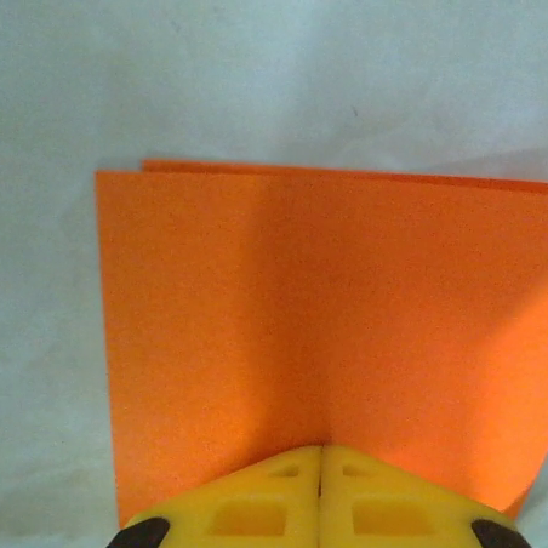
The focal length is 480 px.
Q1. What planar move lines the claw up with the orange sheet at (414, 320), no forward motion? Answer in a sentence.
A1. You'd go 1.7 cm right and 2.9 cm up.

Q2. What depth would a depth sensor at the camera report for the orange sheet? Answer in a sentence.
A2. It's roughly 8.8 cm from the lens.

